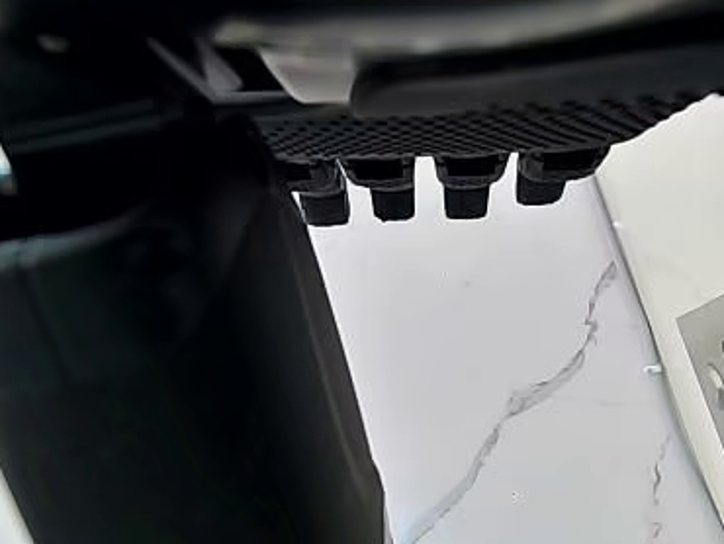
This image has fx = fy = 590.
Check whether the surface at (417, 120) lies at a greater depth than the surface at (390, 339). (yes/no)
no
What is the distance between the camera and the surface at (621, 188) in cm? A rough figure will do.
47
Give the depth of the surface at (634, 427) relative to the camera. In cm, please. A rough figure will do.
43
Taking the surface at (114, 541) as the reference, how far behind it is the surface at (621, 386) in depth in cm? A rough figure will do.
39
